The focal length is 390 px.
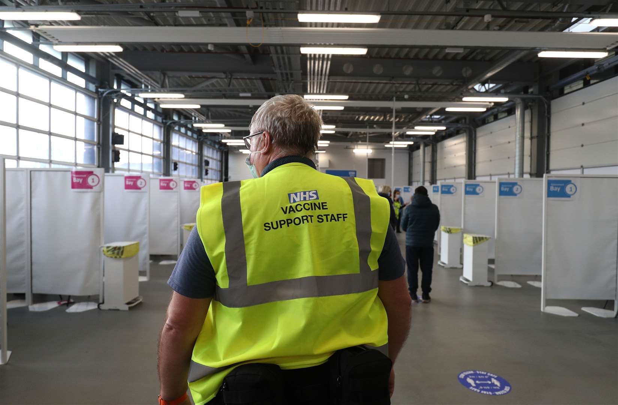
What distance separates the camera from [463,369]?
3.62 m

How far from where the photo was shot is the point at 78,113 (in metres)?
10.1

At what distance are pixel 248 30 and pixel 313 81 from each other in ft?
13.3

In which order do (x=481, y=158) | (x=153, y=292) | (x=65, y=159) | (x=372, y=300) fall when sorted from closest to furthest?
(x=372, y=300) < (x=153, y=292) < (x=65, y=159) < (x=481, y=158)

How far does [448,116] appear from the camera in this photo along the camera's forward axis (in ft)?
54.4

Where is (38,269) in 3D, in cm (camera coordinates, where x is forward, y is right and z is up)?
(548, -386, -95)

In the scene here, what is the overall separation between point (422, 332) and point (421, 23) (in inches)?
246

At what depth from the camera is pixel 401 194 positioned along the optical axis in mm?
18266

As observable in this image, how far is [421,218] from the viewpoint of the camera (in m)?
5.76

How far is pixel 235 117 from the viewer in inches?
717

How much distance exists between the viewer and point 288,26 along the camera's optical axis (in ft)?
25.0

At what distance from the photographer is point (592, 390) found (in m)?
3.26

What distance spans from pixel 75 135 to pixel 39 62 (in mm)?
1987

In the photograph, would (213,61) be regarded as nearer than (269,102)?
No

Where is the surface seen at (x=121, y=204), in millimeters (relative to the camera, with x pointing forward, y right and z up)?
(7488, -3641, -40)

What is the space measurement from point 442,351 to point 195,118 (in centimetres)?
1534

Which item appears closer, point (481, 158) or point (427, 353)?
point (427, 353)

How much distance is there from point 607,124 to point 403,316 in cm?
975

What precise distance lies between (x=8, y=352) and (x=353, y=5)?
739cm

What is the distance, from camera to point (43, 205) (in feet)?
17.8

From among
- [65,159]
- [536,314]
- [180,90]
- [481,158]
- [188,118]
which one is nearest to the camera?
[536,314]

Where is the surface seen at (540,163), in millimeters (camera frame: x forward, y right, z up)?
(10969, 6603, 1104)

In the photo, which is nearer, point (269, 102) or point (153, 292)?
point (269, 102)
